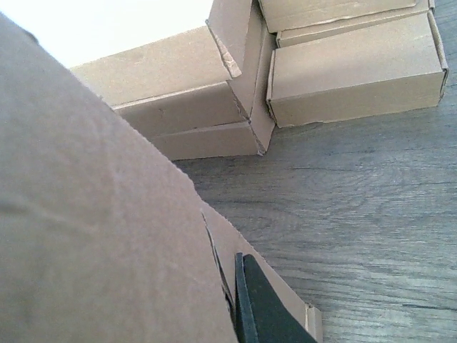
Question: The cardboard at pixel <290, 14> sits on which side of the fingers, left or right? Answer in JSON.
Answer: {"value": "right"}

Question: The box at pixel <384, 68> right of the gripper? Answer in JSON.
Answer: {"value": true}

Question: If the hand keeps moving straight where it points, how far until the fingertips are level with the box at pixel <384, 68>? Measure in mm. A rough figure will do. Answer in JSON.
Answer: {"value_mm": 244}

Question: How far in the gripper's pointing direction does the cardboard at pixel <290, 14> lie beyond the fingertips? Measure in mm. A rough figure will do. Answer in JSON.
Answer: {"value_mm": 353}

